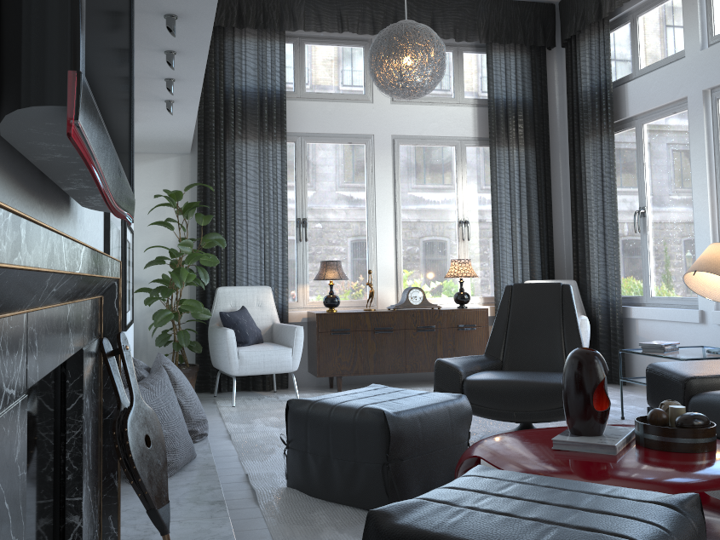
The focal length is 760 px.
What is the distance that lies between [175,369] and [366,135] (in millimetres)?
3420

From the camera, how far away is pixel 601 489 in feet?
5.77

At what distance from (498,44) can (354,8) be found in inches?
52.4

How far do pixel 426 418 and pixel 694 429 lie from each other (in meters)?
0.96

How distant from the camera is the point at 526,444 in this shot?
2563mm

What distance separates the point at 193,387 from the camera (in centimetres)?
543

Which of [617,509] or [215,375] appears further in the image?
[215,375]

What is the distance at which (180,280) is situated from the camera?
5216 mm

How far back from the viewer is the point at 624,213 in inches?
240

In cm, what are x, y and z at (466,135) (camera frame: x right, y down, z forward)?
(93, -118, 658)

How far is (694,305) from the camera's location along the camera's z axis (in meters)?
5.31

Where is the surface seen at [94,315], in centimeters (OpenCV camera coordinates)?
(-63, 11, 179)

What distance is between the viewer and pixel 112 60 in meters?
1.18

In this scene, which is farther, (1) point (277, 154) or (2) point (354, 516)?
(1) point (277, 154)

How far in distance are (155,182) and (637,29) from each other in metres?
3.95

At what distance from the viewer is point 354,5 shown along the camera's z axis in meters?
6.18

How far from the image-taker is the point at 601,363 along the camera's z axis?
248 cm

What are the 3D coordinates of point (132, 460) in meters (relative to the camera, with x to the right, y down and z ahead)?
(-0.55, 0.46, 1.83)

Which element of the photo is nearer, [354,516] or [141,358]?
[354,516]

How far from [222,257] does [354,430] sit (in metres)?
3.28

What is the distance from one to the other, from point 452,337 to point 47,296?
5162 millimetres

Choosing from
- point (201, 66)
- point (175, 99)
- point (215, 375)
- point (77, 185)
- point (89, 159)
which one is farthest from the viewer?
point (215, 375)

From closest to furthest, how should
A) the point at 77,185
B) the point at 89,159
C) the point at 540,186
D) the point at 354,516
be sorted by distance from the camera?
the point at 89,159 < the point at 77,185 < the point at 354,516 < the point at 540,186
